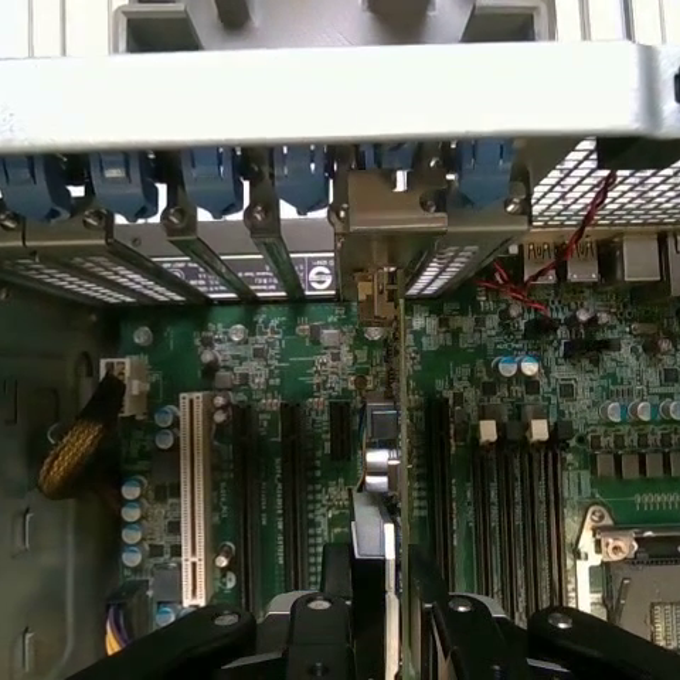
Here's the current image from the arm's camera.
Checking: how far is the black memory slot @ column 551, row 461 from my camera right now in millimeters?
around 235 mm
